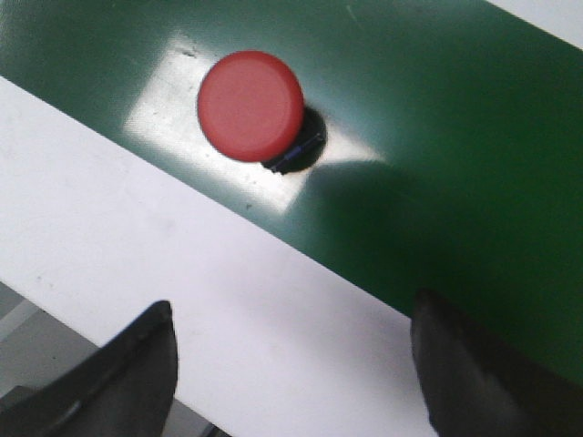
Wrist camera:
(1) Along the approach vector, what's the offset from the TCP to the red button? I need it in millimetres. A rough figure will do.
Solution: 10 mm
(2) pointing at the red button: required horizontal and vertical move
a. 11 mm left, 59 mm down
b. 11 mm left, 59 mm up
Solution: b
